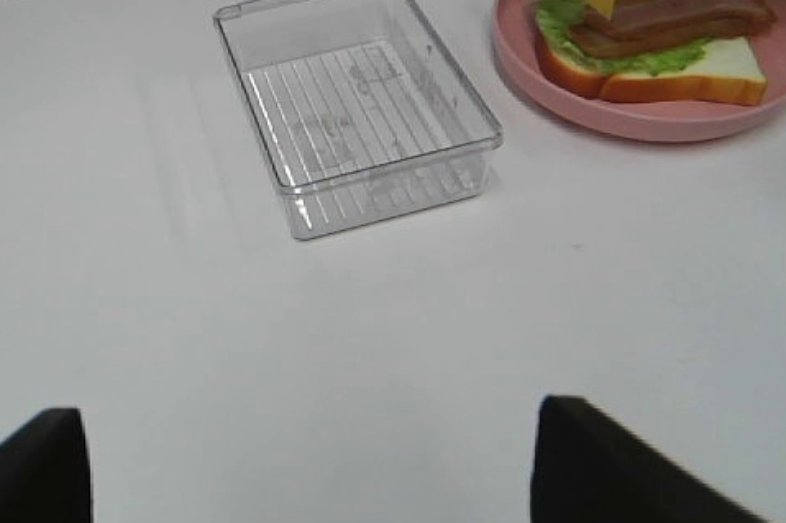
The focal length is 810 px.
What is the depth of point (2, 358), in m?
0.436
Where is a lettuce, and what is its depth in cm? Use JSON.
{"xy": [562, 10], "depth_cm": 56.2}
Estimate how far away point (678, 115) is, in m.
0.518
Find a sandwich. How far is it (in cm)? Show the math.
Location: (671, 43)
Opposite edges: (538, 33), (748, 39)
Size in the image = √((748 - 538)² + (39 - 33)²) = 210 px
True size ≈ 13.4 cm
Depth = focal length · true size / size in the image = 810 · 13.4 / 210 = 51.7 cm
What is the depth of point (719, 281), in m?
0.441
